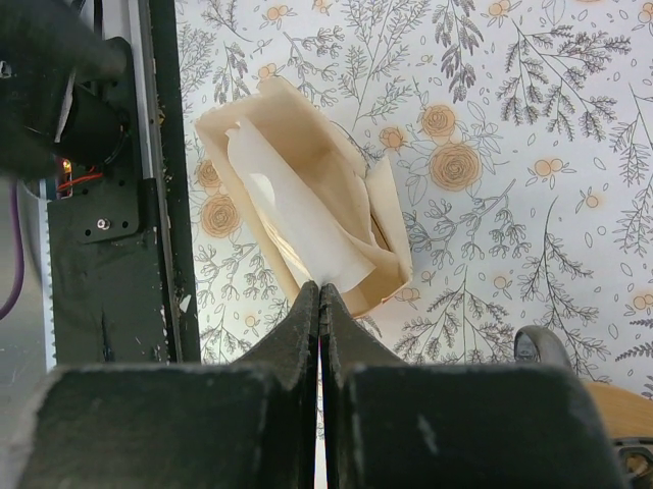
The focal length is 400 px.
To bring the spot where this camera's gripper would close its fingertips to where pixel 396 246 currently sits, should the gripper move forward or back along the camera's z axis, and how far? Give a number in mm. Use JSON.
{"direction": "forward", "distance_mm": 47}

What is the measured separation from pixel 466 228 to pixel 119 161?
31.3 cm

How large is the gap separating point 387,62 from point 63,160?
0.31m

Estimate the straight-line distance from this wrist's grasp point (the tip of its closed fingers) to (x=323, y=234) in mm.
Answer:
22

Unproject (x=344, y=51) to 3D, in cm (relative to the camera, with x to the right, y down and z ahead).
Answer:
(1.7, -17.0, 34.7)

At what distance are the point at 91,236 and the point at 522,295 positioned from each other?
37.3 centimetres

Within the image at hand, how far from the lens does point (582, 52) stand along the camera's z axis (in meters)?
0.31

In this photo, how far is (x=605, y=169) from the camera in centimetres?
29.4

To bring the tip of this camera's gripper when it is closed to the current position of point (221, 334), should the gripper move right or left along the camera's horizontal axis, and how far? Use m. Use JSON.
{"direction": "left", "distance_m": 0.086}

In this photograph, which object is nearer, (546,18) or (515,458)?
(515,458)

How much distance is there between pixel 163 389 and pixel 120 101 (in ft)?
1.37

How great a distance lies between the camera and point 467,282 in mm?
305

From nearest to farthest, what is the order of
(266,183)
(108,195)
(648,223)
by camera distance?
(266,183) → (648,223) → (108,195)

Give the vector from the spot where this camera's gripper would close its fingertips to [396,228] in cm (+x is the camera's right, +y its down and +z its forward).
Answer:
(3.7, -2.6, 4.7)

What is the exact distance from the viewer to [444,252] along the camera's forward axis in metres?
0.31

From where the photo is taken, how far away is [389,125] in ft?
1.09

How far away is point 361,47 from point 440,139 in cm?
10.8

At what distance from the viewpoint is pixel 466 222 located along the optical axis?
31.0cm

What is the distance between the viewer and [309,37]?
0.36 meters

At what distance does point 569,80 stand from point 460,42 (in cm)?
9.0

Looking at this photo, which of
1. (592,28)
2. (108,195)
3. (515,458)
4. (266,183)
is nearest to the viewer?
(515,458)

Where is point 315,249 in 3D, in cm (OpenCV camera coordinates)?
(-0.3, 0.1, 15.2)

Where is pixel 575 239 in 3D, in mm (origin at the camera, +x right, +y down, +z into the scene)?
(185, -4, 293)

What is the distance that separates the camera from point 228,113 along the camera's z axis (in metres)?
0.22

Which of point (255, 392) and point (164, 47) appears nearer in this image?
point (255, 392)

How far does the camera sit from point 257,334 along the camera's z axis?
335 millimetres

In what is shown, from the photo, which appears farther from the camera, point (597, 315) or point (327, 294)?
point (597, 315)
